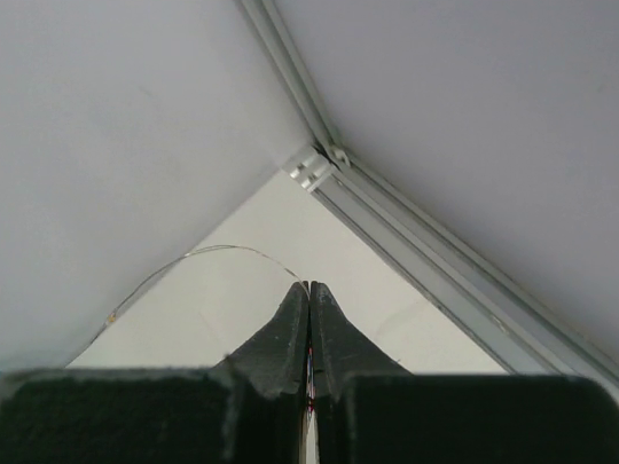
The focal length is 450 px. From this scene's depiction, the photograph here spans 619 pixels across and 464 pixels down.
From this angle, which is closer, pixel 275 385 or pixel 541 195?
pixel 275 385

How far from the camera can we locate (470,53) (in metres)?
0.289

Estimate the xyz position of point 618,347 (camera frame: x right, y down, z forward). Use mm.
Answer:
(287, 107, 406)

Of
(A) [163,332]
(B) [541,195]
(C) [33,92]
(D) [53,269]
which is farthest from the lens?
(A) [163,332]

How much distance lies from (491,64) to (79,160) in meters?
0.434

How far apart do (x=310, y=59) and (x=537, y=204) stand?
1.049 ft

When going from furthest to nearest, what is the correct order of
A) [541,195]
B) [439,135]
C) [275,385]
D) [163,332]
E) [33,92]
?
1. [163,332]
2. [33,92]
3. [439,135]
4. [541,195]
5. [275,385]

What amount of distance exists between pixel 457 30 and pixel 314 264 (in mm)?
346

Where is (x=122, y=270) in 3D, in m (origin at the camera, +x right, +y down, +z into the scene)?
(-0.261, 0.054, 0.623)

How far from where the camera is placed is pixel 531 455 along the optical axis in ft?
0.099

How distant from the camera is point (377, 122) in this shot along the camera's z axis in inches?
20.00

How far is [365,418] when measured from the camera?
0.033 meters

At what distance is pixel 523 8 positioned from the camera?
228mm

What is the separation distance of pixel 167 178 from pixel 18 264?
0.202 metres

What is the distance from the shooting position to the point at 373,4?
1.119ft

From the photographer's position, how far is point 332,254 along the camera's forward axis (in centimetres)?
56.8

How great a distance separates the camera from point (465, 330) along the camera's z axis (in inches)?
18.82

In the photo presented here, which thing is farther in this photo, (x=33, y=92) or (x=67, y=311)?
(x=67, y=311)

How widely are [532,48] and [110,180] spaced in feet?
1.529

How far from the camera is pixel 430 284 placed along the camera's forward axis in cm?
51.6

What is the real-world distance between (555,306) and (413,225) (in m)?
0.188

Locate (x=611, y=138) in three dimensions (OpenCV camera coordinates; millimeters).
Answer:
(164, -51, 240)

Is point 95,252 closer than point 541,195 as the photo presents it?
No
